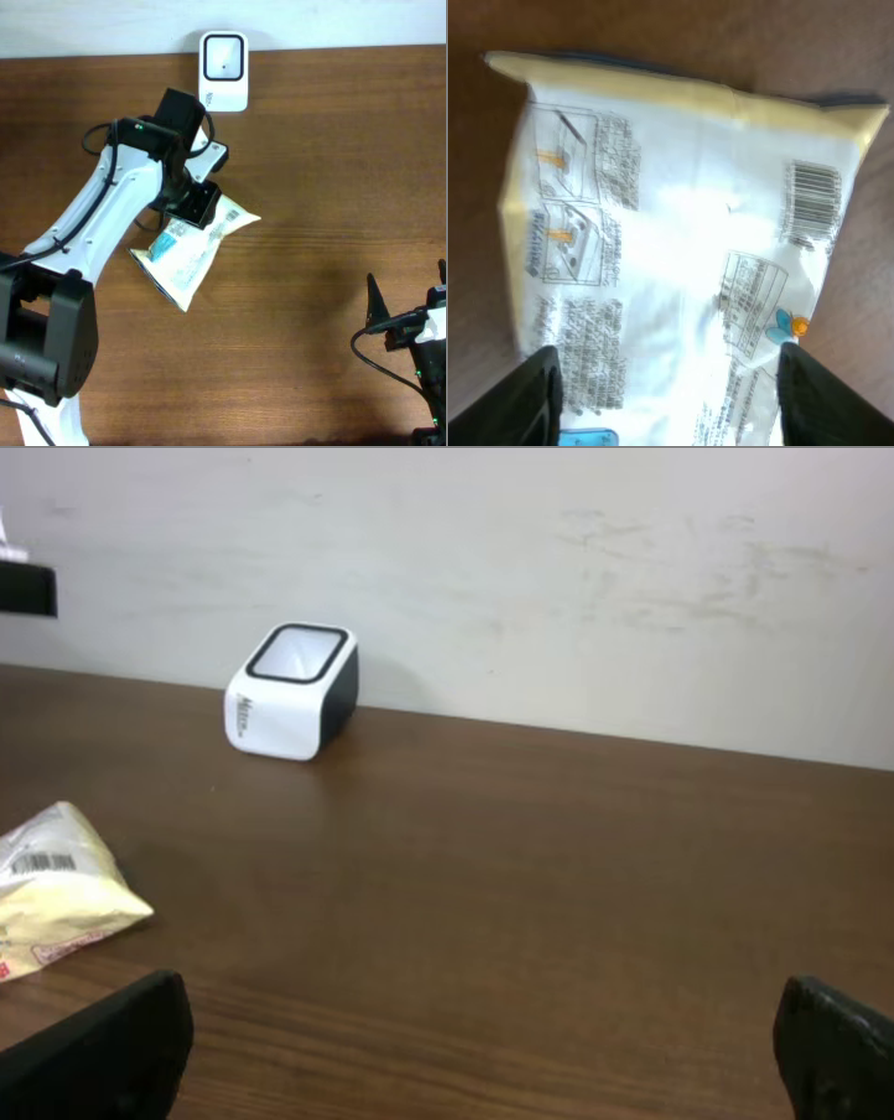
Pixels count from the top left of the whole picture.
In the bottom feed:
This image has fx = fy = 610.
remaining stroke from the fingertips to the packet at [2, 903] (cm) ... 17
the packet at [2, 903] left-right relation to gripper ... left
